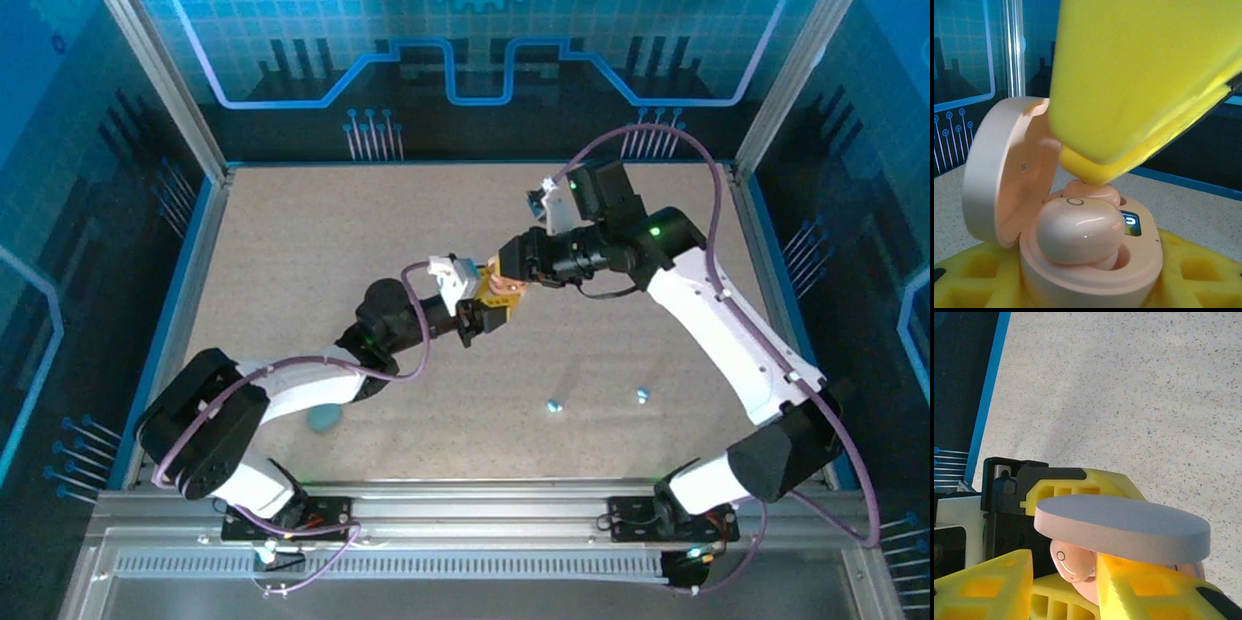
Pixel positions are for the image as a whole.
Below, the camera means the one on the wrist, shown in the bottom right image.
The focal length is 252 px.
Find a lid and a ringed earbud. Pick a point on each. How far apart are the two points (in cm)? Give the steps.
Lid: pixel (1123, 527), depth ≈ 6.9 cm
Ringed earbud: pixel (1072, 562), depth ≈ 9.8 cm
Difference in the image plane ≈ 2.4 cm
Depth difference = 9.8 − 6.9 = 2.9 cm
Straight-line distance = √(difference in the image plane² + depth difference²) = √(2.4² + 2.9²) = 3.8 cm
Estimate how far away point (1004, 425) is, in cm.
62.0
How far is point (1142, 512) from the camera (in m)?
0.083
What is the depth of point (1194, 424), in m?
0.321
